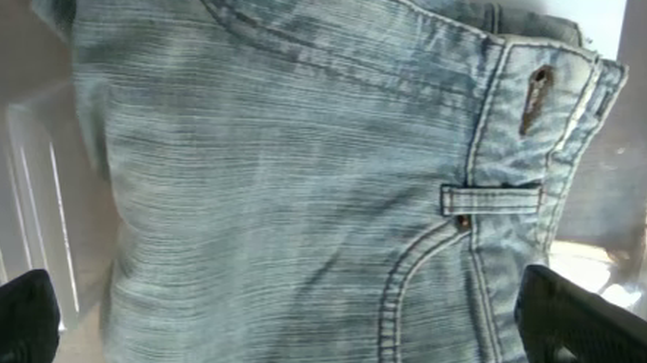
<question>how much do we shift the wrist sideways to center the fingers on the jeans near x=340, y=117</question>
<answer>From here, 20 mm right.</answer>
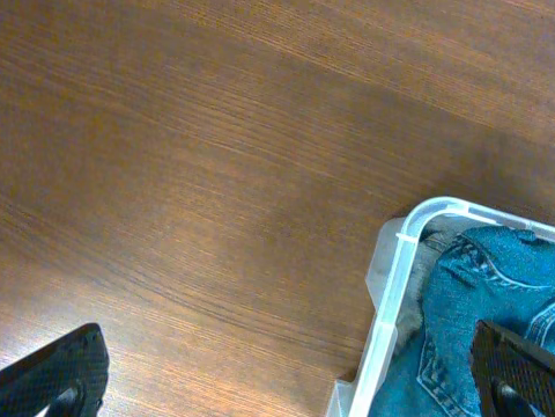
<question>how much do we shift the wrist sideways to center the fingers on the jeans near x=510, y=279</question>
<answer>From here, 139 mm right.</answer>
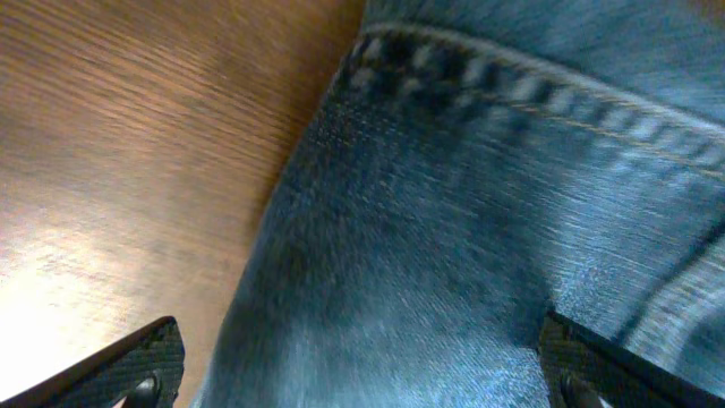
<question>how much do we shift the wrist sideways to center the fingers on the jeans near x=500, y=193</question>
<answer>From here, 36 mm right.</answer>
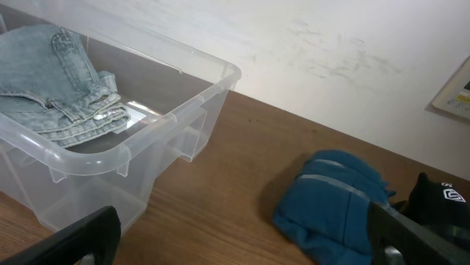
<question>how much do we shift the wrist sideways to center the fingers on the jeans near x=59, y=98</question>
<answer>From here, 246 mm left.</answer>
